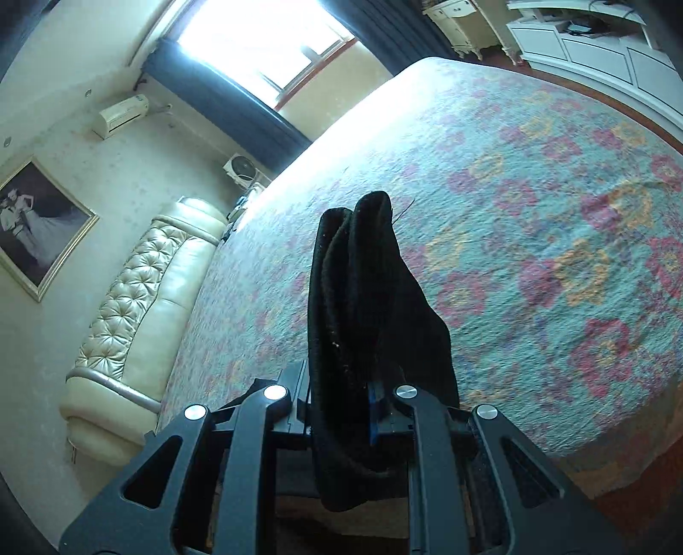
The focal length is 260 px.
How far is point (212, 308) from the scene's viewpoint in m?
1.169

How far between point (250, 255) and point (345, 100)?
252.8 cm

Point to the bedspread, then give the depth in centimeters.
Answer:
(534,214), 32.0 centimeters

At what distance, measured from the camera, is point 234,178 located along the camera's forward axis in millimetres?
2680

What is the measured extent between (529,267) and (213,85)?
333.6cm

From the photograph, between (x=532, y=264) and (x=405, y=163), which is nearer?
(x=532, y=264)

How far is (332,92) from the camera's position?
254.9 cm

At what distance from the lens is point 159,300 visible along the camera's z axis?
1.388 metres

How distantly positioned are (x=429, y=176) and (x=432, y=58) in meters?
1.303

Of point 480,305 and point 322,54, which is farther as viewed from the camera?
point 322,54

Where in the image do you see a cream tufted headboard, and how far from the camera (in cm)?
[141,299], 131.0 cm

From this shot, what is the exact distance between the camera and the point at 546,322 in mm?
247

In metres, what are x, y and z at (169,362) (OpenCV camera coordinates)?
(-0.978, 0.474, 1.196)

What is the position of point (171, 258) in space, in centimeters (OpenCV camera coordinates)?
(-123.2, -14.1, 160.9)

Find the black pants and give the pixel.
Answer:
(363,299)

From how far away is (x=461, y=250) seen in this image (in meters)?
0.392

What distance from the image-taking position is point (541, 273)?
277 mm

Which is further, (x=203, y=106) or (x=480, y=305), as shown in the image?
(x=203, y=106)

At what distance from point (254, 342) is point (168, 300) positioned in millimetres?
1129

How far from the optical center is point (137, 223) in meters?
1.691
